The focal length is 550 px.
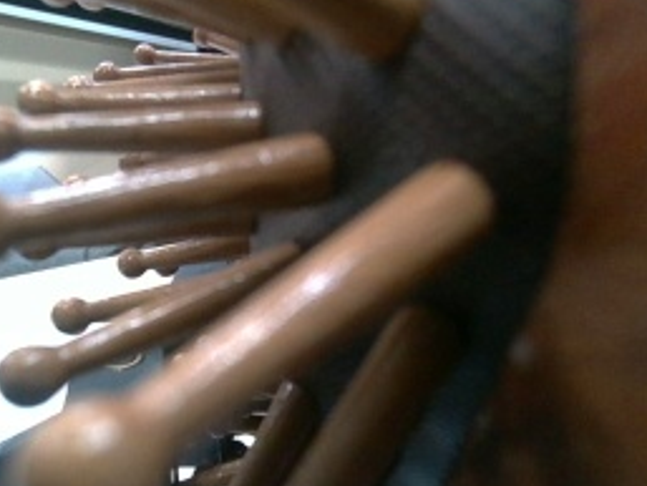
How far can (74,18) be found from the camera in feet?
4.646

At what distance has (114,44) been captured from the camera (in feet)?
5.199

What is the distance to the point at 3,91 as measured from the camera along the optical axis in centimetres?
138.7

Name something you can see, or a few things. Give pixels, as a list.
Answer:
- hairbrush (278, 275)

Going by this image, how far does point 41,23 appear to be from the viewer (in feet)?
4.548
